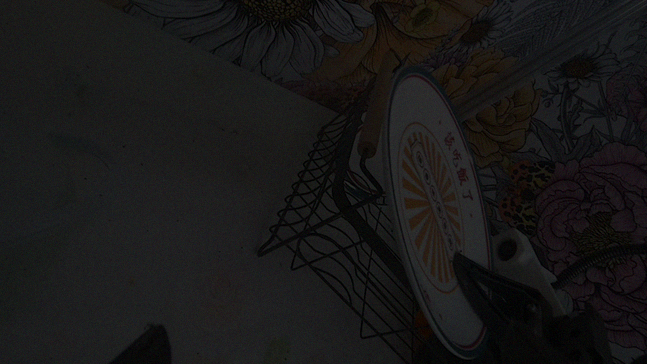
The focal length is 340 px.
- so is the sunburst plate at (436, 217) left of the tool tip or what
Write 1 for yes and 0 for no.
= 0
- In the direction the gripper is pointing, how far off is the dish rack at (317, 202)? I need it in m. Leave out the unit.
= 0.385
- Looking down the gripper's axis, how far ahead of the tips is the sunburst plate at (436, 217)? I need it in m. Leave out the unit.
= 0.134
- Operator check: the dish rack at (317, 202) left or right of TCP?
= left
